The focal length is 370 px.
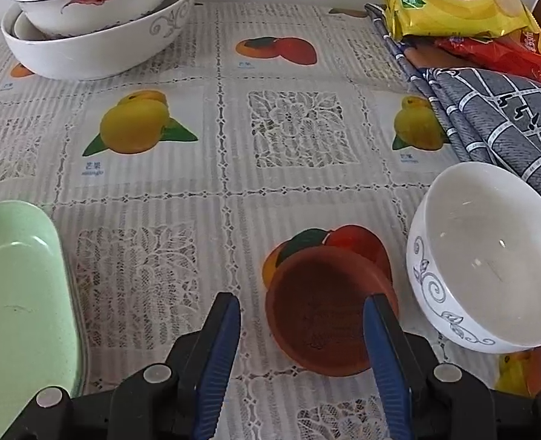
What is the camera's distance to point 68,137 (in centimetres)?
26.1

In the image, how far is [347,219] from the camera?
0.253 m

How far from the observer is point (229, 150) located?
275 mm

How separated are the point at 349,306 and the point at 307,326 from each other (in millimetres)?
28

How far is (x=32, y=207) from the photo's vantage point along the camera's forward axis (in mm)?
185

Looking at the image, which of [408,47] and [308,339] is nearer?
[308,339]

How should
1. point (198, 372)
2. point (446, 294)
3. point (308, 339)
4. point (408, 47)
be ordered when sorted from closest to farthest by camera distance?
point (198, 372) < point (446, 294) < point (308, 339) < point (408, 47)

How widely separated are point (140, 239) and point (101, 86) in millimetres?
169

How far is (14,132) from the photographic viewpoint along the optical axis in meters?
0.261

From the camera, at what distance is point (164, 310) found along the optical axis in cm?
20.6

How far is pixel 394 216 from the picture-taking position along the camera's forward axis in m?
0.260

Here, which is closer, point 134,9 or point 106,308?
point 106,308

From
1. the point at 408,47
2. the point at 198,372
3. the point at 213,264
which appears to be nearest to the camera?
the point at 198,372

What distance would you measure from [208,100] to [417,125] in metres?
0.187

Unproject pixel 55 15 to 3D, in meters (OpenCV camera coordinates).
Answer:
(-0.175, -0.159, 0.228)

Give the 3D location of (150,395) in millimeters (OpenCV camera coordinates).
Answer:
(-27, 38, 71)

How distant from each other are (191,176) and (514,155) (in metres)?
0.245

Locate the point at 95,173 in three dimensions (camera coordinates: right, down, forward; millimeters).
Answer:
(-128, -33, 249)

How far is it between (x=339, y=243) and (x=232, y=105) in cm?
14.1

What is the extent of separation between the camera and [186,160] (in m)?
0.265

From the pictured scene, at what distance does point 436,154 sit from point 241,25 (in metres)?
0.254

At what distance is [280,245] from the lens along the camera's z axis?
0.778ft

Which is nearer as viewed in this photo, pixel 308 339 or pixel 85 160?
pixel 308 339
